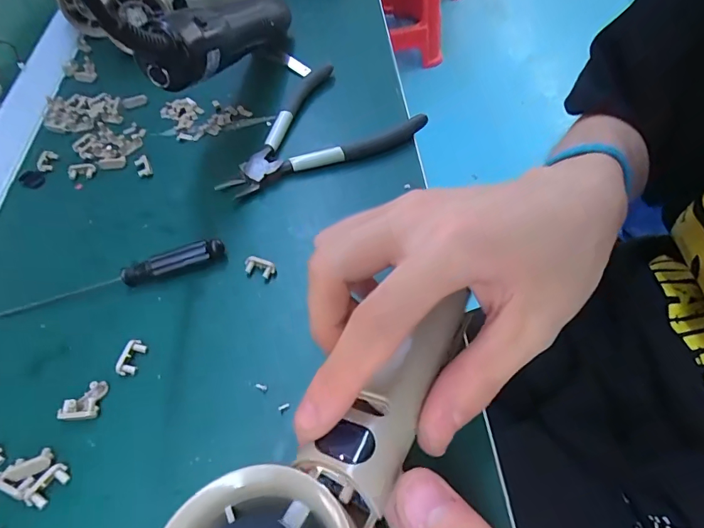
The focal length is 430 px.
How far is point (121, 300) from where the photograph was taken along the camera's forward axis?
0.25 m

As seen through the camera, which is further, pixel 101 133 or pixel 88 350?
pixel 101 133

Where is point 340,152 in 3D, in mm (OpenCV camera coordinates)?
(-8, -79, 304)

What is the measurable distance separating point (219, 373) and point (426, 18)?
4.910 ft

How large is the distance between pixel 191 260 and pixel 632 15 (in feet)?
1.07

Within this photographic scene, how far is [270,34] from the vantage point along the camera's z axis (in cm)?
35.9

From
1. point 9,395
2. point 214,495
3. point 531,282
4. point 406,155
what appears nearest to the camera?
point 214,495

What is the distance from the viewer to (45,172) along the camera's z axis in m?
0.32

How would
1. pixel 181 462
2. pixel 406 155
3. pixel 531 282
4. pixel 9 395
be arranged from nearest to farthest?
pixel 531 282 < pixel 181 462 < pixel 9 395 < pixel 406 155

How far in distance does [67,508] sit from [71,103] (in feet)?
1.03

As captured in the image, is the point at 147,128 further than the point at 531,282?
Yes

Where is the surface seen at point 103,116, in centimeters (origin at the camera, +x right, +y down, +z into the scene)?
(-20.0, -11.8, 34.3)

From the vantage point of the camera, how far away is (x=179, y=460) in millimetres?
203

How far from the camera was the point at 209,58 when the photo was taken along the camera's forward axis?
26.1cm

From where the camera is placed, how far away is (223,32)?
28.2 cm

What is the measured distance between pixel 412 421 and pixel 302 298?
4.70 inches

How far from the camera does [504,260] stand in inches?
5.91

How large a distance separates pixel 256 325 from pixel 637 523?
273 millimetres

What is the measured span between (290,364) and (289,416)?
0.089ft

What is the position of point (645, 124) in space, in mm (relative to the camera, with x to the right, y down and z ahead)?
(191, -91, 277)

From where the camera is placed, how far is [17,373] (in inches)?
9.08

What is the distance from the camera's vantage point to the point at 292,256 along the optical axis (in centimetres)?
26.7
